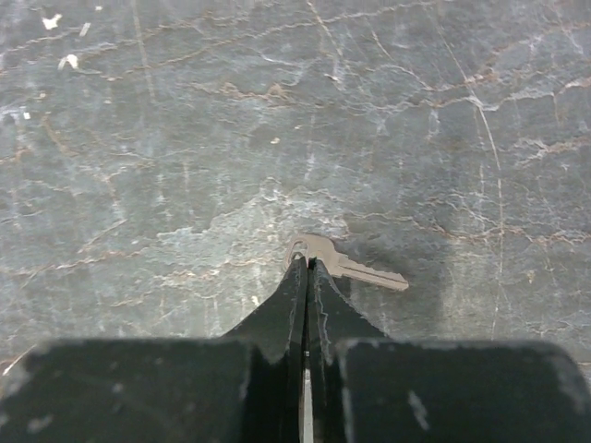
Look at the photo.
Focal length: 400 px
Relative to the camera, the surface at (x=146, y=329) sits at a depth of 209 mm.
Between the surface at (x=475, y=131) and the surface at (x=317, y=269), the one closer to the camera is the surface at (x=317, y=269).
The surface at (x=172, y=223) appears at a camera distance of 201 mm.
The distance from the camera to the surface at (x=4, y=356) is 240 mm.
